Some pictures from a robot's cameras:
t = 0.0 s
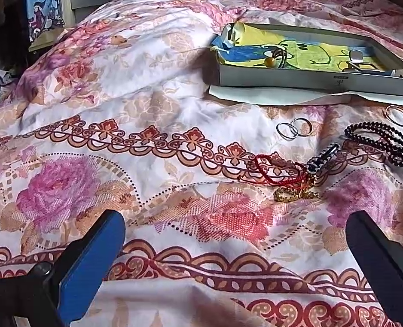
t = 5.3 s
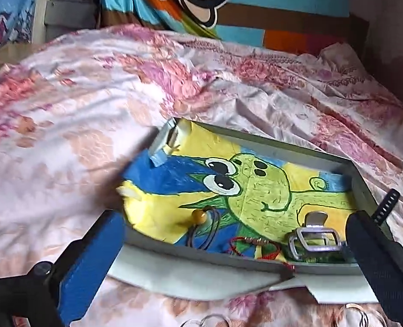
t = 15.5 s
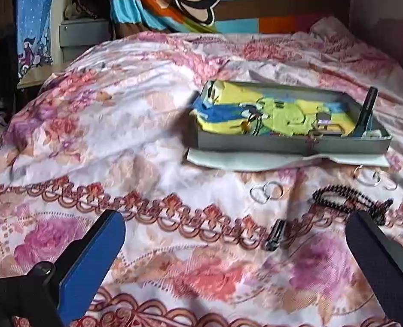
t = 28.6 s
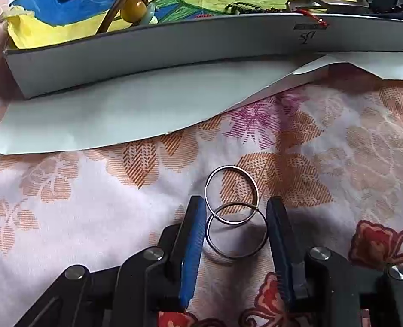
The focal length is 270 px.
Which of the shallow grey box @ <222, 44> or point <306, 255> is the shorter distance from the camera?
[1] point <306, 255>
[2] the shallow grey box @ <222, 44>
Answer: 1
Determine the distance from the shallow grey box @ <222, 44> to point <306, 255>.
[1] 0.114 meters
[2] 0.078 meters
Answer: 1
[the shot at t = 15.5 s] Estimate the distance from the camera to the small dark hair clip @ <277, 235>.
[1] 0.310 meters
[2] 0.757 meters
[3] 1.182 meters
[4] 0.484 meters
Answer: 1
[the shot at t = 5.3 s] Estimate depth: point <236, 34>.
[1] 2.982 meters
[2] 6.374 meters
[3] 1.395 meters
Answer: 3
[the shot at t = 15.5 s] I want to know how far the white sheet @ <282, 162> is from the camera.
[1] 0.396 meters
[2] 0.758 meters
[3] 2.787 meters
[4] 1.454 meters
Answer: 1
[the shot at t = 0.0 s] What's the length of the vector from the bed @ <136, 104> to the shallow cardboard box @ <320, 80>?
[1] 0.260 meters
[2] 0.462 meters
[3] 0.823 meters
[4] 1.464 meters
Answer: 1
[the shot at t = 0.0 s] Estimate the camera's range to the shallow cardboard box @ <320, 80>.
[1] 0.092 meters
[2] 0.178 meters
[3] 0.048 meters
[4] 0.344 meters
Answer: 4
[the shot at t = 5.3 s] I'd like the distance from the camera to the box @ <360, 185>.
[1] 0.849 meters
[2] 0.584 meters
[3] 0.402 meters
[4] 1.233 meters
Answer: 3
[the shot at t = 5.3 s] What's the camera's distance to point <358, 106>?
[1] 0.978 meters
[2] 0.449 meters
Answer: 1
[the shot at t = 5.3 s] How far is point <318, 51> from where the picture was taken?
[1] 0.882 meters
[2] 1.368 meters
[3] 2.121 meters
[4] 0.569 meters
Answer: 2
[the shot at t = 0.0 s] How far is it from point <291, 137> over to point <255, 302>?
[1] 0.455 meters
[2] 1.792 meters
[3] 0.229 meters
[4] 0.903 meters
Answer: 3
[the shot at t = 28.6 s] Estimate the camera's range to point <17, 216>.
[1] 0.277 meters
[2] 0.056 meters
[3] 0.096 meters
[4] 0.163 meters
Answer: 3
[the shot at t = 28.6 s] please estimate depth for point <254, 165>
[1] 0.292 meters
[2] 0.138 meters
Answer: 2
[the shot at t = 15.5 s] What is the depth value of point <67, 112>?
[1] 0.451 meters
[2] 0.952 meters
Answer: 1
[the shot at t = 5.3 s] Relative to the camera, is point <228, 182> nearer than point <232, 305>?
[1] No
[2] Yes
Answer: 1
